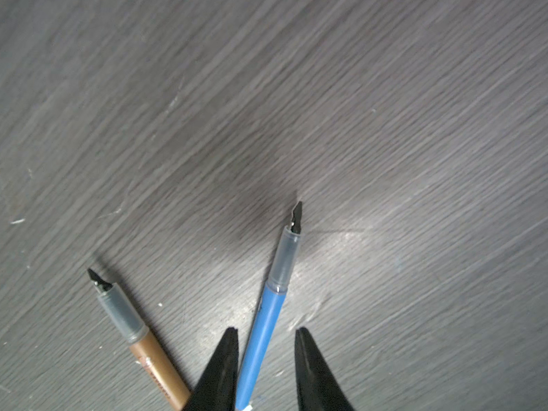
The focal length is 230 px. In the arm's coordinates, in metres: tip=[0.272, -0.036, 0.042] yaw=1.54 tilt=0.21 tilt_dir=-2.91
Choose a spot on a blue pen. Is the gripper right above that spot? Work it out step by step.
Blue pen: pixel (266, 319)
Spot straight below the gripper: (268, 299)
Gap right in the image ≈ -0.001 m
Gap up in the image ≈ -0.011 m
Image right, in the arm's axes = (cos(yaw), sin(yaw)) = (cos(1.54), sin(1.54)) = (0.031, 1.000)
Image up, in the arm's axes = (-sin(yaw), cos(yaw)) = (-1.000, 0.031)
Move = gap right * image right + gap up * image up = -0.001 * (0.031, 1.000) + (-0.011) * (-1.000, 0.031) = (0.011, -0.001) m
New position = tip + move = (0.272, -0.036) + (0.011, -0.001) = (0.283, -0.037) m
Distance to move = sqrt(0.011^2 + (-0.001)^2) = 0.011 m
Lined up (within 0.02 m)? 0.011 < 0.02, so yes
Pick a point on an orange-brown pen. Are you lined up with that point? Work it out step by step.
Orange-brown pen: pixel (152, 358)
Spot straight below the gripper: (268, 299)
Gap right in the image ≈ -0.063 m
Gap up in the image ≈ -0.036 m
Image right, in the arm's axes = (cos(yaw), sin(yaw)) = (cos(1.54), sin(1.54)) = (0.031, 1.000)
Image up, in the arm's axes = (-sin(yaw), cos(yaw)) = (-1.000, 0.031)
Move = gap right * image right + gap up * image up = -0.063 * (0.031, 1.000) + (-0.036) * (-1.000, 0.031) = (0.034, -0.064) m
New position = tip + move = (0.272, -0.036) + (0.034, -0.064) = (0.306, -0.100) m
Distance to move = sqrt(0.034^2 + (-0.064)^2) = 0.072 m
Lined up (within 0.02 m)? 0.072 >= 0.02, so no
